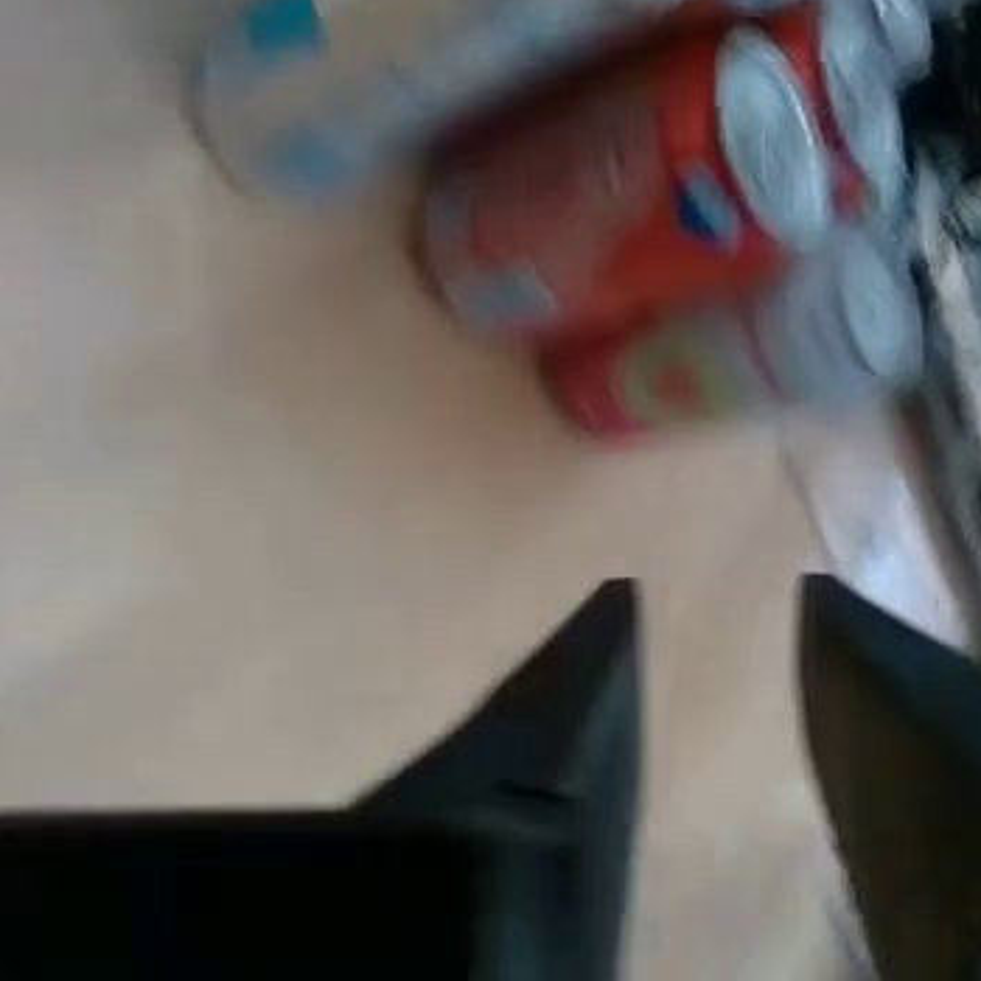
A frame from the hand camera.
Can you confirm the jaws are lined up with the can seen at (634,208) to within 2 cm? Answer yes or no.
no
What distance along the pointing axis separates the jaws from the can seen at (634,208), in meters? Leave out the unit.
0.153
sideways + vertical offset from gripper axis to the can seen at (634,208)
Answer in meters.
0.007 to the left / 0.036 up
